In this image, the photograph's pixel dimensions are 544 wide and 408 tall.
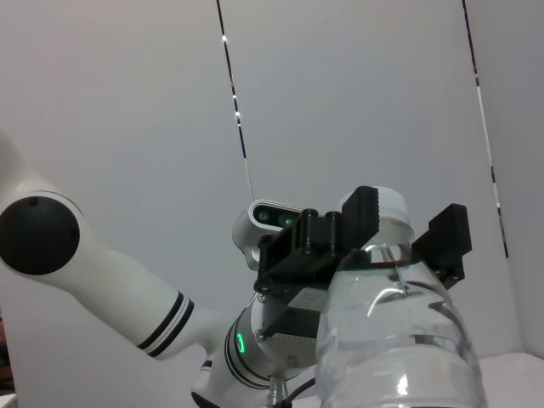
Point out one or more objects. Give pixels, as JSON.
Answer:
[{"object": "bottle", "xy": [399, 341]}]

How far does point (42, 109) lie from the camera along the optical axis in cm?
77.0

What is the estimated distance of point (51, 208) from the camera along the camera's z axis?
1.254 feet

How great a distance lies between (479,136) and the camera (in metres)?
0.87

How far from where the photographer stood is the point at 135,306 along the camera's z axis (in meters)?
0.42

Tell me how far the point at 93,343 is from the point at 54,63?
0.43 metres

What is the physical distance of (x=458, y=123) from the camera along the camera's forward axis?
862 millimetres

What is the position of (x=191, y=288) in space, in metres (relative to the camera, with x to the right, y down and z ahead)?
(-0.134, 0.130, 0.804)

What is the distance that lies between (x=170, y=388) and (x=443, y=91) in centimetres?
64.9

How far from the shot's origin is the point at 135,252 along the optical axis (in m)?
0.79

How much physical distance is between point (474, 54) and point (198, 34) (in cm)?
45.4

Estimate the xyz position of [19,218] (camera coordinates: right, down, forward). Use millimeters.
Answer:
(-186, 10, 375)

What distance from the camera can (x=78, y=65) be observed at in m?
0.78

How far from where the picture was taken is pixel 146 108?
0.79 metres

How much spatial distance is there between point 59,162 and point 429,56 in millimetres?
610
